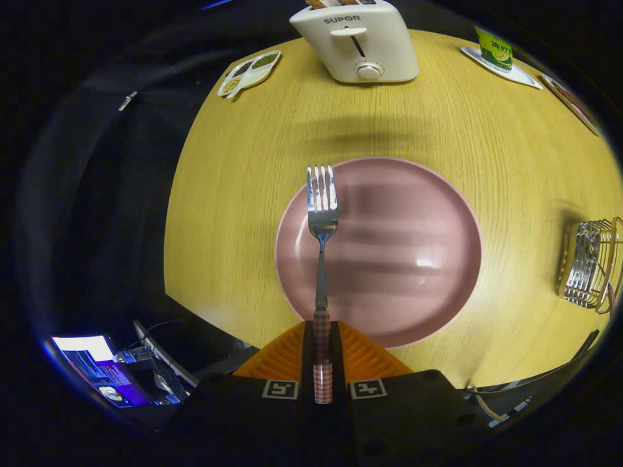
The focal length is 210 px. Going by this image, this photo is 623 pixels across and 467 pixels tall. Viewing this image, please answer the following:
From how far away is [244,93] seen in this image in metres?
0.332

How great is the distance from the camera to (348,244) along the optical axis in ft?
0.719

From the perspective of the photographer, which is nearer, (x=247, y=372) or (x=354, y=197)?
(x=247, y=372)

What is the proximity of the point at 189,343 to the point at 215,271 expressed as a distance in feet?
2.683

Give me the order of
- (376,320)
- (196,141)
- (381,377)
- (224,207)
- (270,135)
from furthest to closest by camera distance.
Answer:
(196,141) → (224,207) → (270,135) → (376,320) → (381,377)

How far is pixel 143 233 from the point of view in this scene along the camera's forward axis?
0.643m

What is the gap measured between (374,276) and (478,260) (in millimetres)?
105

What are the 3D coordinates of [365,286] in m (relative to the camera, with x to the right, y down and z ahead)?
(0.056, 0.063, 0.209)

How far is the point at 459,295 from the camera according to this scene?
6.02 inches

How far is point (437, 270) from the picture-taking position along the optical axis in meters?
0.175

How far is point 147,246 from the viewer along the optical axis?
0.658 meters

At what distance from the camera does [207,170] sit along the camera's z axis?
0.348m

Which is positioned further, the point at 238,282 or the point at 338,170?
the point at 238,282

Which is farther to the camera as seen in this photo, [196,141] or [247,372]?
[196,141]

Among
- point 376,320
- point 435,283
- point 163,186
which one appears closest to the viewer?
point 435,283

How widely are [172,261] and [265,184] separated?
299 mm

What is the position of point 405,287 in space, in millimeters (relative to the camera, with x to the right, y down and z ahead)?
(92, 61, 189)

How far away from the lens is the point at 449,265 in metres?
0.168

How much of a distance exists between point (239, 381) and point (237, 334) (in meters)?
0.286

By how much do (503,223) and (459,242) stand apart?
0.197ft

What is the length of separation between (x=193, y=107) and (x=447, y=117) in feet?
2.969

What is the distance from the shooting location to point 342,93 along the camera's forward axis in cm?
23.8

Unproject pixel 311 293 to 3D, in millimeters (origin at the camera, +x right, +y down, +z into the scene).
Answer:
(-1, 78, 232)
